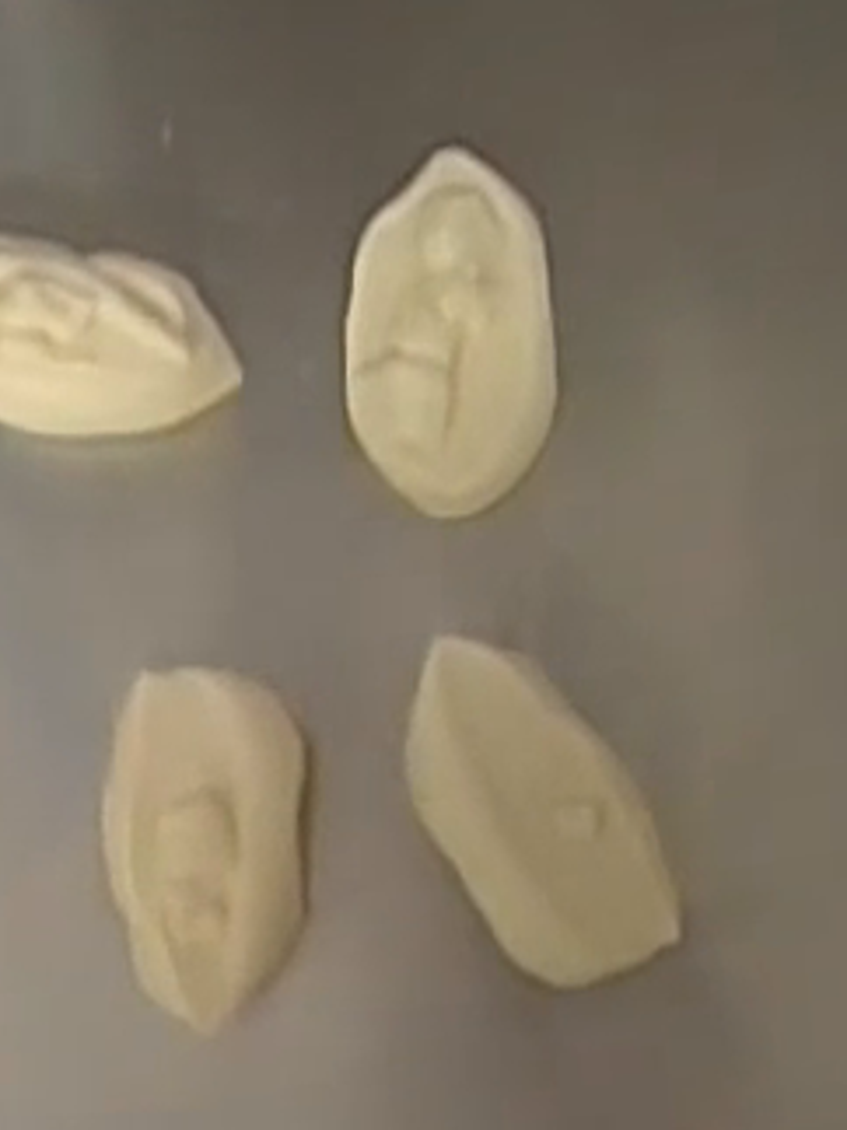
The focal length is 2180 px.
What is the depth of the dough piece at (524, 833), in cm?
45.6
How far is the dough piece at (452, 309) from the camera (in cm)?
47.5
